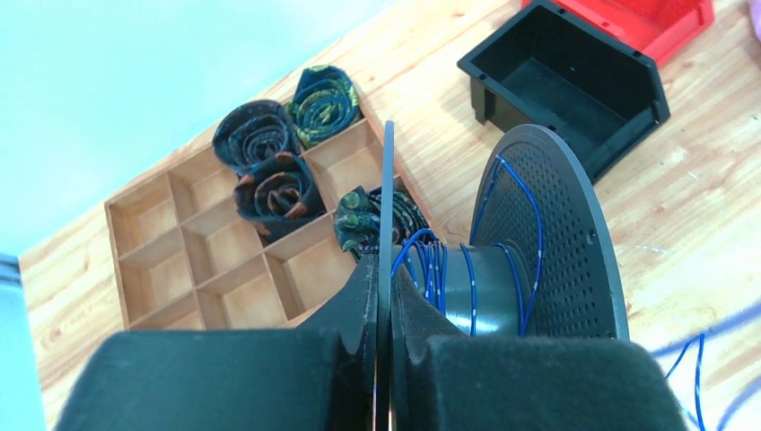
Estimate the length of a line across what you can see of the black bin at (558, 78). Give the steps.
Physical span ≈ 19.0 cm
Opposite edges: (481, 42), (646, 136)
Span in pixels = √((646 − 481)² + (136 − 42)²) = 190 px
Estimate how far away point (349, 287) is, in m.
0.110
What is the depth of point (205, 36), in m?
0.465
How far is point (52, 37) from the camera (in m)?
0.388
